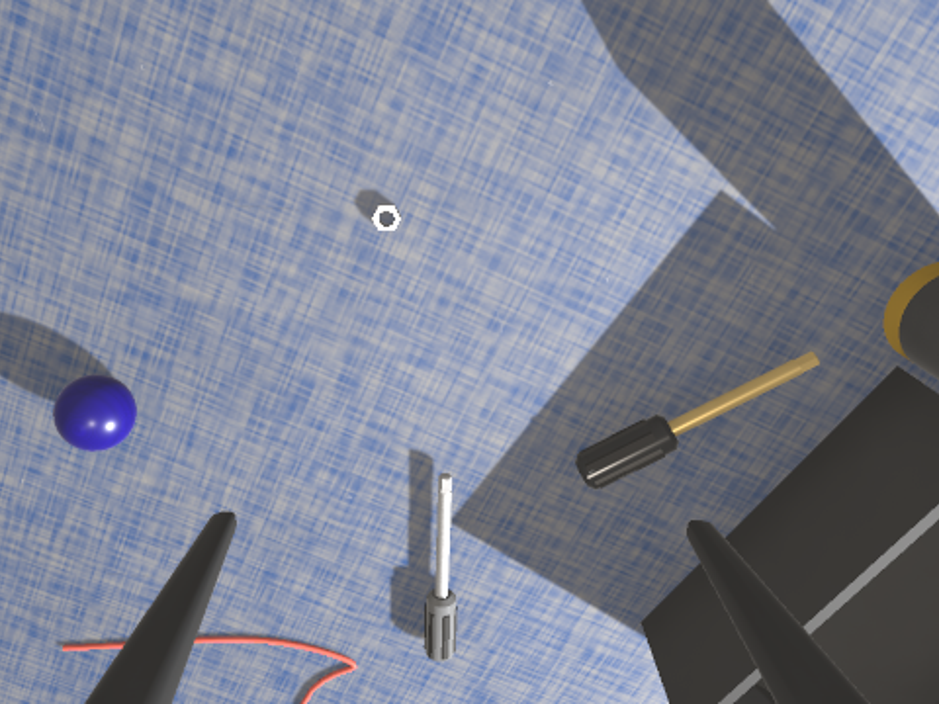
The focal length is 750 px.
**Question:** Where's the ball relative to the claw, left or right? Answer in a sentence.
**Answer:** Relative to the end effector, the ball falls on the left.

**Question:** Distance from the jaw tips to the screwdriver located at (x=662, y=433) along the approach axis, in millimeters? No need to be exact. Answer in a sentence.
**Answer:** Only counting the approach direction, the screwdriver located at (x=662, y=433) is forward of the fingertip plane by 253 millimetres.

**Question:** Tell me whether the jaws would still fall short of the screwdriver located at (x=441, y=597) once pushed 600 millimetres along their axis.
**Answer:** no

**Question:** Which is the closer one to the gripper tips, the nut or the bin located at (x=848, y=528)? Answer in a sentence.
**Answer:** Of the nut and the bin, the fingers are closer to the nut.

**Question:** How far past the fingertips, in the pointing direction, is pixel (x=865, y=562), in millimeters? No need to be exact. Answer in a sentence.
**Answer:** To be level with pixel (x=865, y=562), the gripper must still advance 187 millimetres.

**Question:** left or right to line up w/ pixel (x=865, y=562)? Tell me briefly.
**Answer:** To reach pixel (x=865, y=562), the hand has to go right.

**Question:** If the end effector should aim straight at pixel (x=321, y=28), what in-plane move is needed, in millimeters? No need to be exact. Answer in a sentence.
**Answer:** Aiming the tool tip at pixel (x=321, y=28) without moving forward requires 53 millimetres to the left and 91 millimetres up.

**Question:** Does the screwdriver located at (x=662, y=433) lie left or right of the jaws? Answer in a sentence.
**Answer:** For alignment with the screwdriver located at (x=662, y=433), the direction of travel is right.

